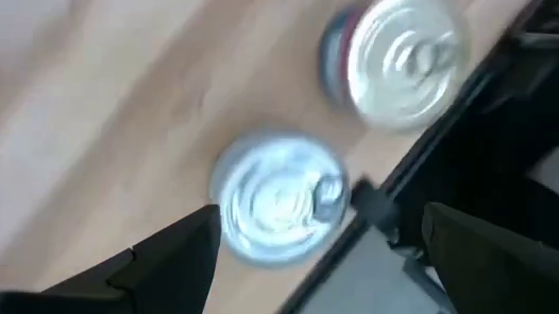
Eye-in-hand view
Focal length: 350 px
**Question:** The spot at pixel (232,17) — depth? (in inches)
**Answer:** 8.1 in

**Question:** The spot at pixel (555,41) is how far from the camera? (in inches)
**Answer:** 9.3 in

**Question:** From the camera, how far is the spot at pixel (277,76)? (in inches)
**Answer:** 9.0 in

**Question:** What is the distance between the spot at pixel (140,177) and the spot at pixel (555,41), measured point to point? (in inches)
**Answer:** 11.8 in

